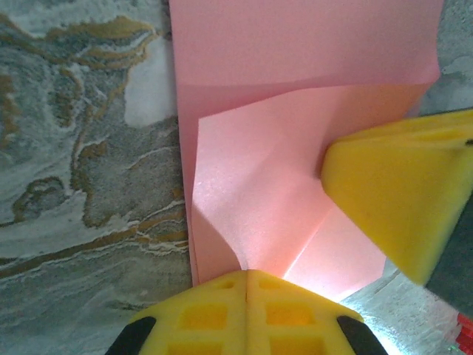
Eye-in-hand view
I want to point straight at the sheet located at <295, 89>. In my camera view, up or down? up
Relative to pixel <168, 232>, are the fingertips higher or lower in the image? lower
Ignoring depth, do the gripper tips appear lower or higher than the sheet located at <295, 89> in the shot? lower
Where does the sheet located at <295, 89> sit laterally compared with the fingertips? right by 0.014 metres
